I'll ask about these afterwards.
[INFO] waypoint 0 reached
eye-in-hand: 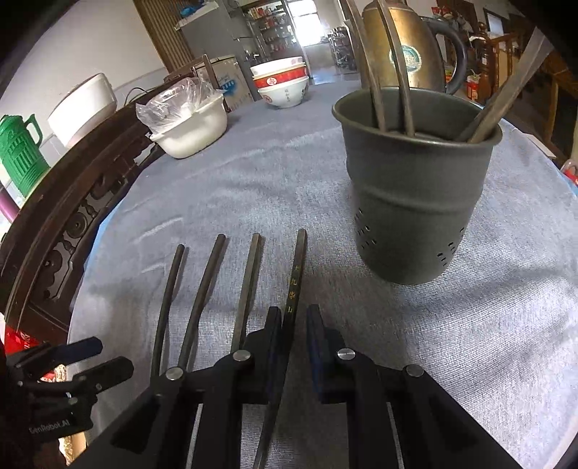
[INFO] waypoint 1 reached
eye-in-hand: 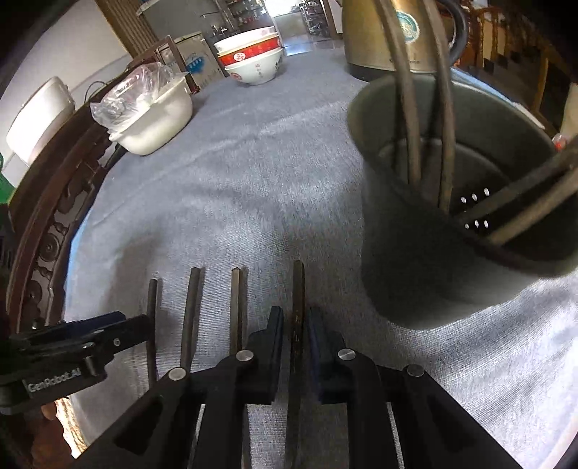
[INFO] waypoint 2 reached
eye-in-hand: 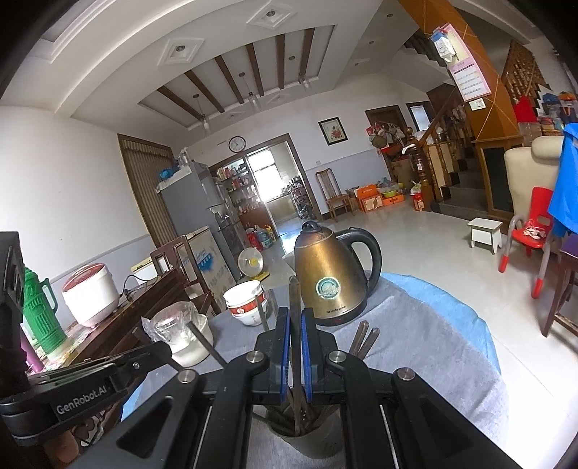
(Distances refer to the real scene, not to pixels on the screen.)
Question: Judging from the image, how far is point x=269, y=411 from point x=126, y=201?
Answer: approximately 262.9 cm

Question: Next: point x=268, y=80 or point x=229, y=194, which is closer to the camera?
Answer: point x=268, y=80

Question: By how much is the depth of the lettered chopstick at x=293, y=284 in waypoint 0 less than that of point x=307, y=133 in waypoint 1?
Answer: 5.3 cm

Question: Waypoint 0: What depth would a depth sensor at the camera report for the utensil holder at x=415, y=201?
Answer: approximately 7.5 cm

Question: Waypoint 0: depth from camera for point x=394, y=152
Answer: approximately 6.3 cm

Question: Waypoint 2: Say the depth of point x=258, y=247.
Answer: approximately 425.4 cm

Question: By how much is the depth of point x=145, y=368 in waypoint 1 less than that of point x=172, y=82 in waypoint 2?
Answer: 163.6 cm

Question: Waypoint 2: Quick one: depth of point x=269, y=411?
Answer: approximately 21.8 cm

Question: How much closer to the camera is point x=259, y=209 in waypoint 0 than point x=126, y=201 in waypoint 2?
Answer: 171.8 cm

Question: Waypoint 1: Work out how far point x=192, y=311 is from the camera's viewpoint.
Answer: approximately 14.3 cm

